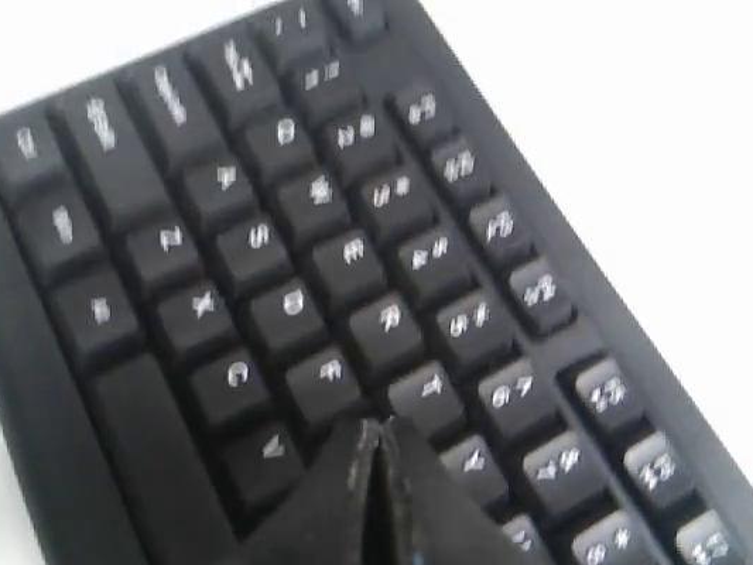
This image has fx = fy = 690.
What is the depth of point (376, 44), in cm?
19.4
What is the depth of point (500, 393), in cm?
16.1
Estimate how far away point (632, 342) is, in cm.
16.9
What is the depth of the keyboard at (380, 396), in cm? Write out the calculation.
True size: about 14.6 cm
Endpoints: (33, 517), (628, 311)
Apparent size = sqrt((628 - 33)^2 + (517 - 311)^2) = 630 px
Depth = focal length * true size / apparent size = 690 * 14.6 / 630 = 16.0 cm
